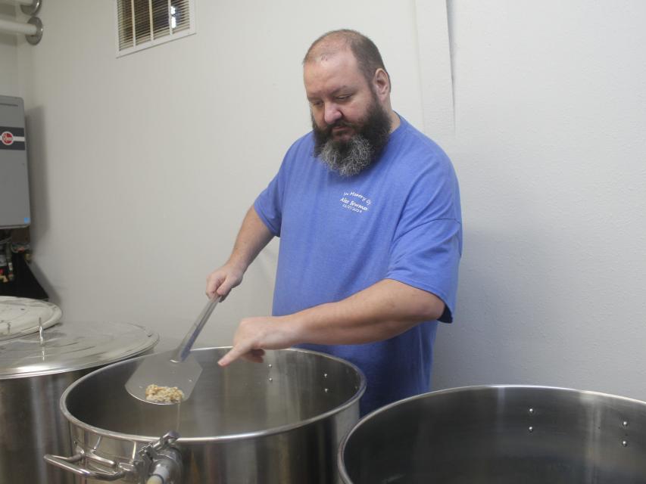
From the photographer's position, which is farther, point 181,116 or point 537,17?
point 181,116

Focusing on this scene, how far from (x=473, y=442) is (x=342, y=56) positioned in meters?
0.74

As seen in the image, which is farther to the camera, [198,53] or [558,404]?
[198,53]

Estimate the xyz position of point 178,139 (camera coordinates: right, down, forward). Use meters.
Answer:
(-0.51, -0.36, 2.09)

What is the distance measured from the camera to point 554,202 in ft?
4.16

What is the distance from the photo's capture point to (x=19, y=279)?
2.73 m

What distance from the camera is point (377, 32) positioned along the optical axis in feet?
4.97

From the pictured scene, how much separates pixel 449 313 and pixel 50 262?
2.19m

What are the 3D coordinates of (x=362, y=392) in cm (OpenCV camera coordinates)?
(6, 23, 90)

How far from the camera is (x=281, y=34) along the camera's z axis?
1740 mm

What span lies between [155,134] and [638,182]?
1.60 meters

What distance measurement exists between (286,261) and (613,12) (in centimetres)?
82

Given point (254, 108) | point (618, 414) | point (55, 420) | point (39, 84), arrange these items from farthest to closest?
1. point (39, 84)
2. point (254, 108)
3. point (55, 420)
4. point (618, 414)

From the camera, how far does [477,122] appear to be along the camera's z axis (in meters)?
1.36

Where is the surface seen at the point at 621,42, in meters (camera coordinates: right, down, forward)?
(0.58, -0.38, 1.16)

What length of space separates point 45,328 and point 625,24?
1.48m

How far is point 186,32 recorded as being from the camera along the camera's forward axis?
2.01 m

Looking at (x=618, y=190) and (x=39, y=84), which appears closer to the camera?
(x=618, y=190)

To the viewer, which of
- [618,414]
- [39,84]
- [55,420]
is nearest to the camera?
[618,414]

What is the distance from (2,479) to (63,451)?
137 millimetres

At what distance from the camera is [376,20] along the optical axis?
4.98ft

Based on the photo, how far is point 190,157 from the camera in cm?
205

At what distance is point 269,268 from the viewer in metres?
1.86
